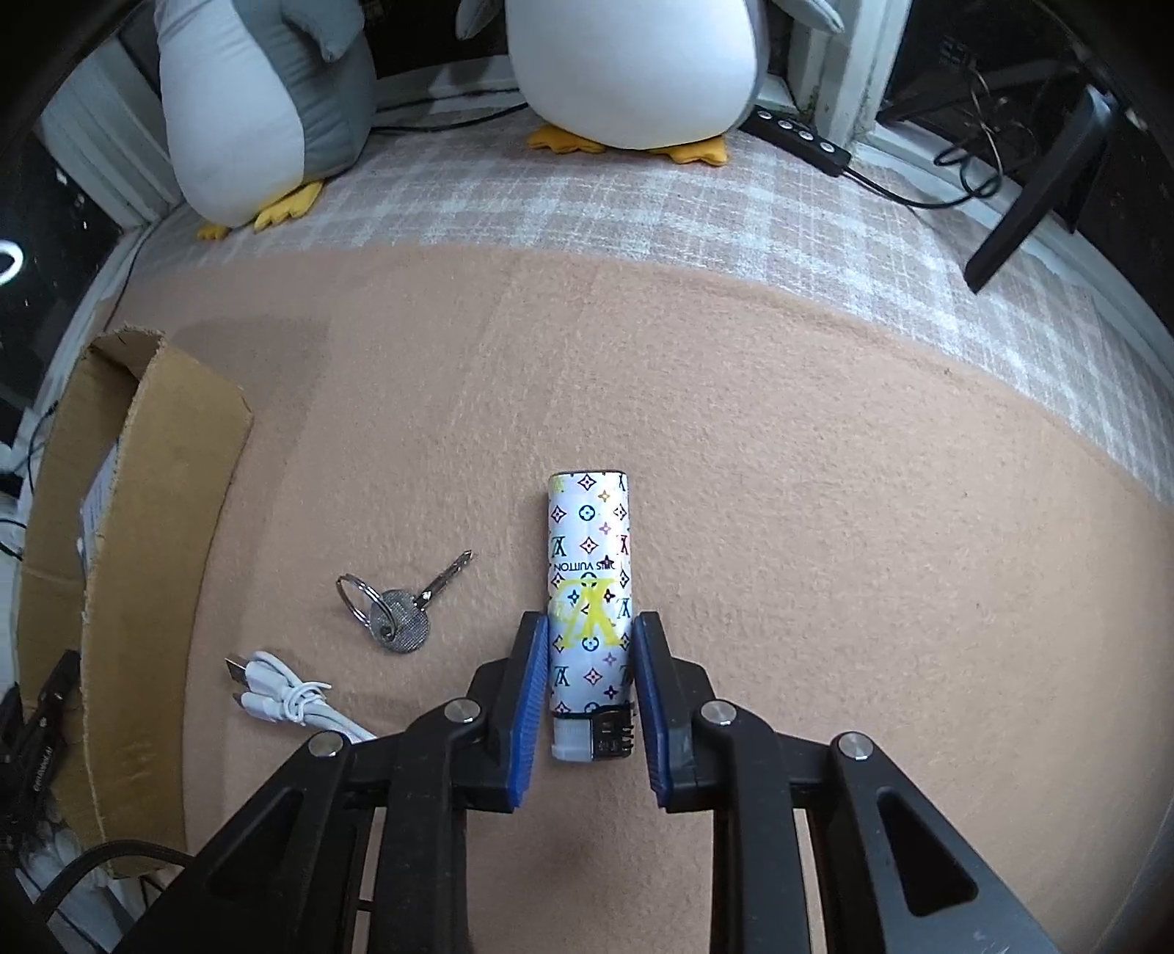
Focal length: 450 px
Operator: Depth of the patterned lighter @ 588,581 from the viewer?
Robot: That's 11.9 centimeters.
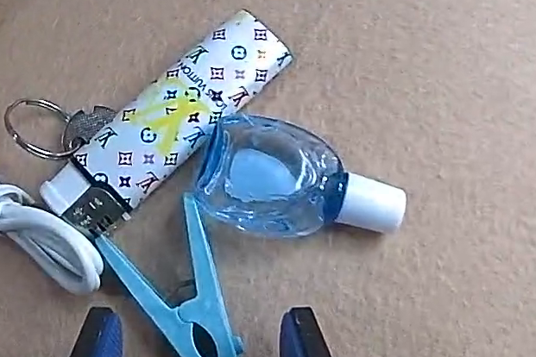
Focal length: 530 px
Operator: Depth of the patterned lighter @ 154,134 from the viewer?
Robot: That's 14.8 centimeters.
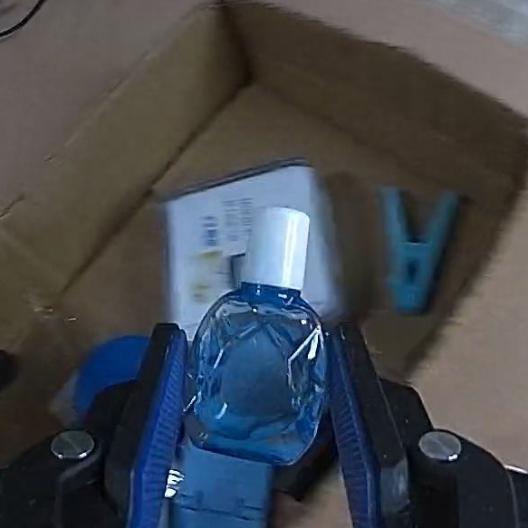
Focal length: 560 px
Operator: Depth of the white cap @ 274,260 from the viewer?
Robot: That's 12.0 centimeters.
